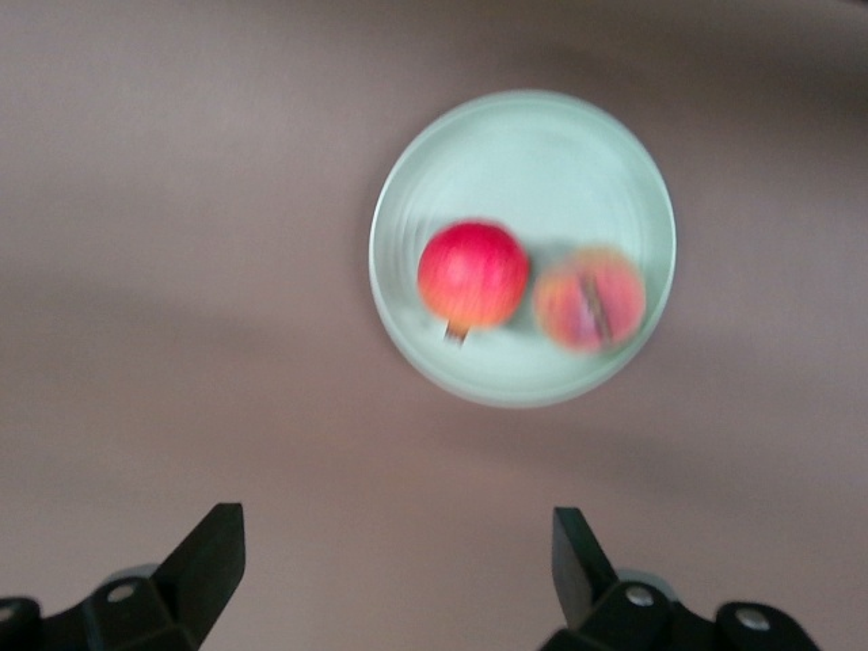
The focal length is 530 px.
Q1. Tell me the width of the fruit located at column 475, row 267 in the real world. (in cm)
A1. Around 7.9 cm, I'd say.

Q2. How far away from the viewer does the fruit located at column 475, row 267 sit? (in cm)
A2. The camera is 35.9 cm from the fruit located at column 475, row 267.

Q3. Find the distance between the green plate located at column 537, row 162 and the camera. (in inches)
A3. 15.5 in, roughly.

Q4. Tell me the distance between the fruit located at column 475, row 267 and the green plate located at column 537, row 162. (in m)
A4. Approximately 0.102 m.

